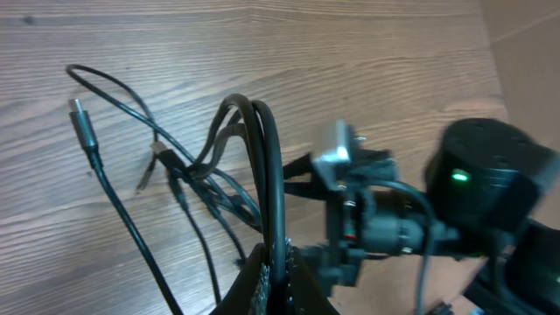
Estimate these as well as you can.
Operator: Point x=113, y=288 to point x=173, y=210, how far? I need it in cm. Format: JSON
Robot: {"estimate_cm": 10.7}
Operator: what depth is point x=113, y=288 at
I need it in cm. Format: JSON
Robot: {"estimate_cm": 32.2}
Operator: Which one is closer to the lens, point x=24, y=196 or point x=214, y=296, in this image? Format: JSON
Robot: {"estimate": "point x=24, y=196"}
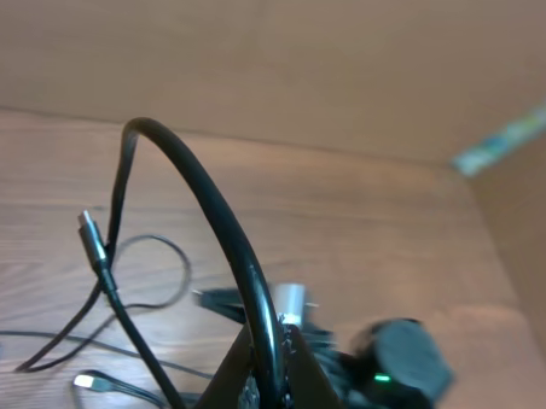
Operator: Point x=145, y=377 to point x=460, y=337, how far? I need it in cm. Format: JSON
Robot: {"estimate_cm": 63.0}
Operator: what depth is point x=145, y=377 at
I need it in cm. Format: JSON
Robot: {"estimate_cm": 52.9}
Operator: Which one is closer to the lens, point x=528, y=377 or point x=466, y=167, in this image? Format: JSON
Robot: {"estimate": "point x=528, y=377"}
